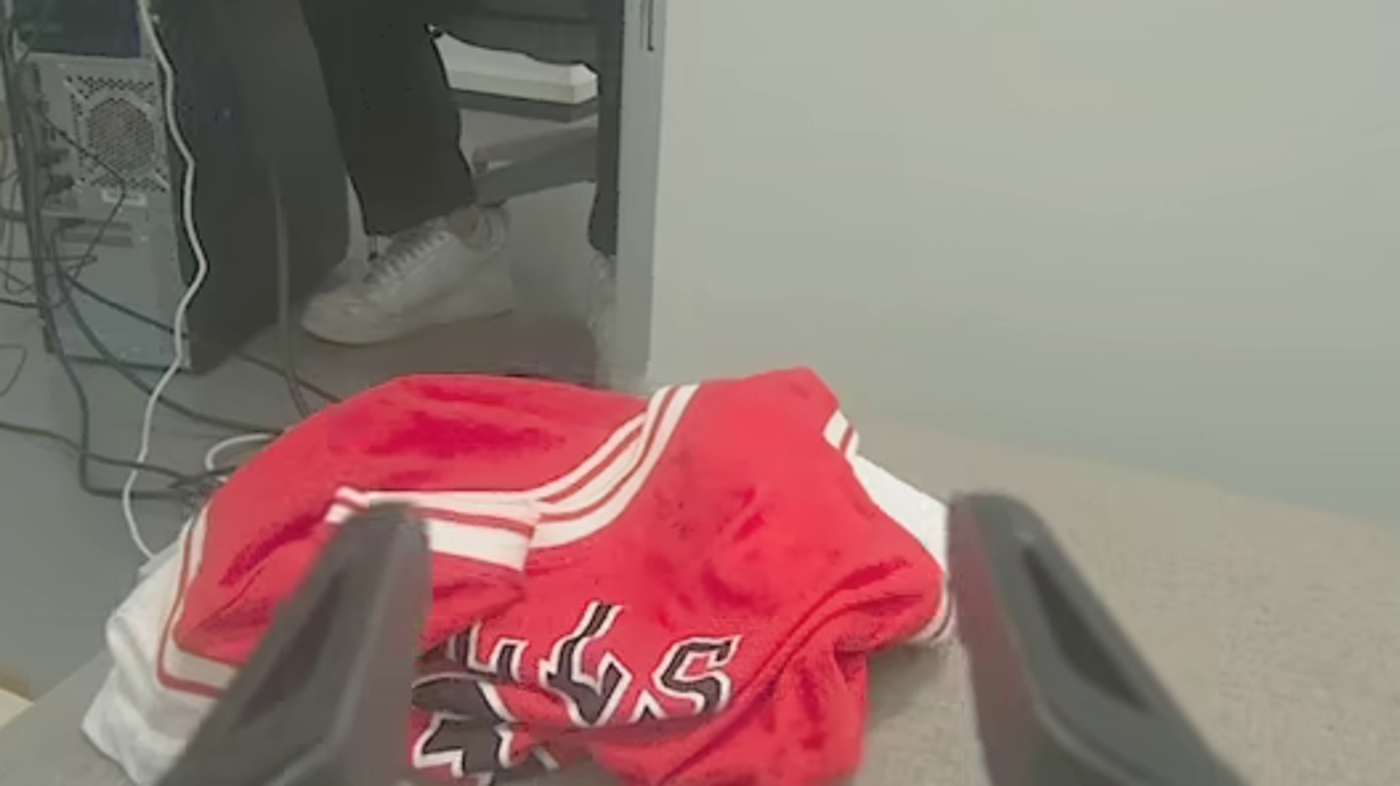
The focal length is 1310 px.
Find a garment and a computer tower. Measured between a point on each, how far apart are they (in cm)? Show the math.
Garment: at (678, 550), depth ≈ 38.1 cm
Computer tower: at (112, 200), depth ≈ 143.4 cm
Difference in the image plane ≈ 71.1 cm
Depth difference = 143.4 - 38.1 = 105.3 cm
Distance = √(difference in the image plane² + depth difference²) = √(71.1² + 105.3²) = 127.1 cm
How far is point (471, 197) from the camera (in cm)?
178.6
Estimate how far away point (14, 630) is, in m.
1.126
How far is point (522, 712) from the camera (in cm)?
32.1
